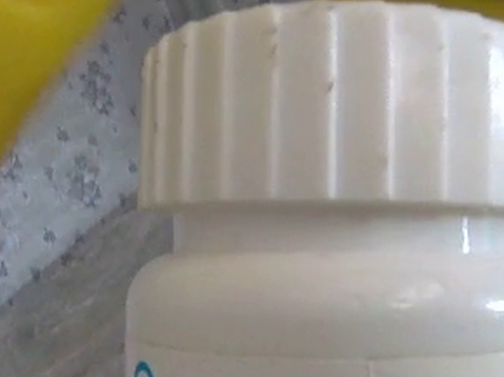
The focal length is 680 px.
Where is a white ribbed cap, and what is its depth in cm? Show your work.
Position in the image: (322, 99)
Opposite edges: (348, 202), (352, 2)
Size in pixels = sqrt((352 - 348)^2 + (202 - 2)^2) = 200 px
Actual size ≈ 1.5 cm
Distance from the camera = focal length * actual size / size in pixels = 680 * 1.5 / 200 = 5.1 cm
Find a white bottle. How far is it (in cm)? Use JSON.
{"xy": [350, 334], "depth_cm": 4.9}
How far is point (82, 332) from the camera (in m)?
0.474
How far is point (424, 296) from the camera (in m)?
0.051
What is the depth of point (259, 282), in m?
0.051
